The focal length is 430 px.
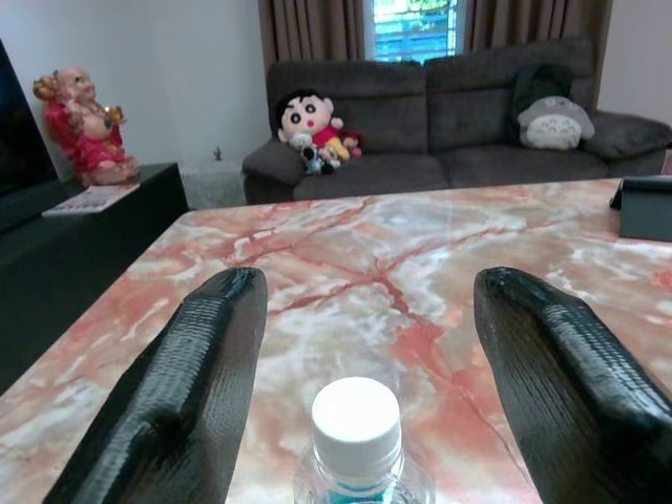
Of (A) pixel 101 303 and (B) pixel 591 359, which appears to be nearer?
(B) pixel 591 359

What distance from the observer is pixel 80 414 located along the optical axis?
0.344 m

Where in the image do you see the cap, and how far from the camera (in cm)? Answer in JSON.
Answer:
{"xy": [356, 417], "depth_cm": 13.9}

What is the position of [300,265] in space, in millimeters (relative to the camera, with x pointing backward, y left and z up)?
(-544, 49, -17)

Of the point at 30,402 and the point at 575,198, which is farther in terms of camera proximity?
the point at 575,198

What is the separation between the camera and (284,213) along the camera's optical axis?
0.729 meters

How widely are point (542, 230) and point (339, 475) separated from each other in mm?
521

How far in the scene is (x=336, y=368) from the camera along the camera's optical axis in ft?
1.187

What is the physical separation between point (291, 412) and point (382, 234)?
0.333 metres

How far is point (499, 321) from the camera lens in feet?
0.291

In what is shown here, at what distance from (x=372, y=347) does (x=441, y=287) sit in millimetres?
125

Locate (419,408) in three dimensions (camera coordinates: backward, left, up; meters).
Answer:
(-0.313, -0.059, -0.116)

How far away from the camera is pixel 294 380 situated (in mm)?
353

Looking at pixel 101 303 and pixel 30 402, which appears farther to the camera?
pixel 101 303

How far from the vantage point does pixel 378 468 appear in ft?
0.457

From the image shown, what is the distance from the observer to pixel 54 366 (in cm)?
40.3

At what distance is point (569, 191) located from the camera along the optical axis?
2.288ft

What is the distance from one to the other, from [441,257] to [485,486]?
1.000 ft
